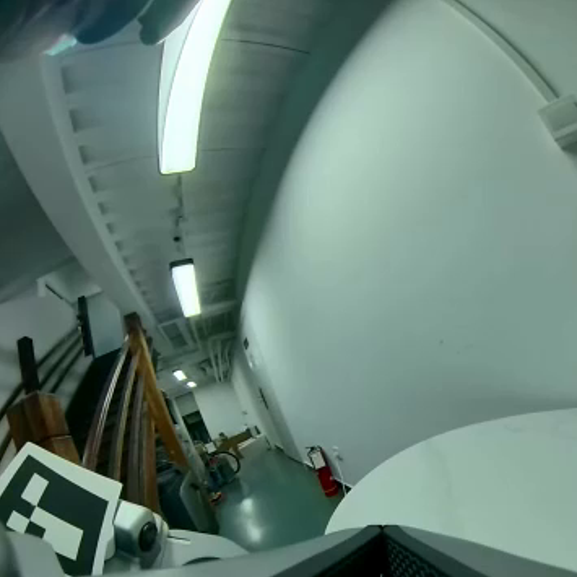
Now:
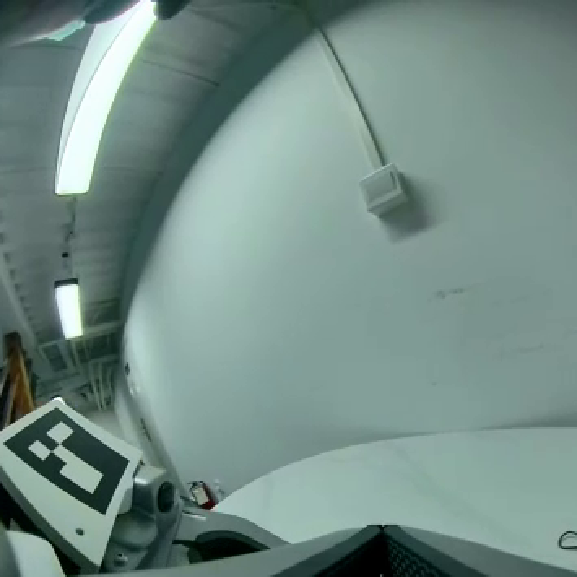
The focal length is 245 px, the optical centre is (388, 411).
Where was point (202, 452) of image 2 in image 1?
[321, 421]
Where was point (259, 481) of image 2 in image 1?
[415, 450]
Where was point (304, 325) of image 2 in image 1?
[467, 276]
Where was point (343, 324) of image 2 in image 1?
[521, 271]
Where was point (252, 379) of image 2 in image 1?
[392, 342]
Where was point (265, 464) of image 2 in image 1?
[397, 434]
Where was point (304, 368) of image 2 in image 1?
[464, 325]
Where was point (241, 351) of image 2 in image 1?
[379, 313]
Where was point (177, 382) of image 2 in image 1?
[300, 353]
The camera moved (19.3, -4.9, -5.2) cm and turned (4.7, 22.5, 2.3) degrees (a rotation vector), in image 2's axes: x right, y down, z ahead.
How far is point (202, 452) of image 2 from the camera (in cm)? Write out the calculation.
Same point in image 1: (321, 421)
Lens distortion: too large to triangulate
Estimated depth ≈ 144.5 cm
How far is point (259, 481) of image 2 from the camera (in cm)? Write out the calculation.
Same point in image 1: (415, 450)
Lens distortion: too large to triangulate
Estimated depth ≈ 60.8 cm
